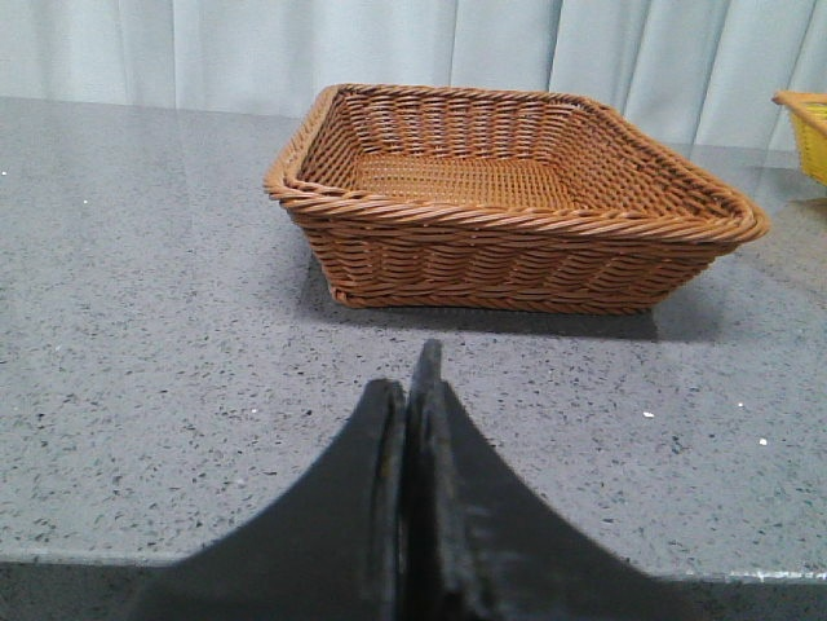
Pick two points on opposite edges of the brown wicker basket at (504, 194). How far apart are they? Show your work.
Actual size ≈ 23.5 cm
Edges: (267, 193), (757, 206)
Apparent size = sqrt((757 - 267)^2 + (206 - 193)^2) = 490 px
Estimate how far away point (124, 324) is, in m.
0.30
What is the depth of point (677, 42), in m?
0.73
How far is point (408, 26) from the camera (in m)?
0.71
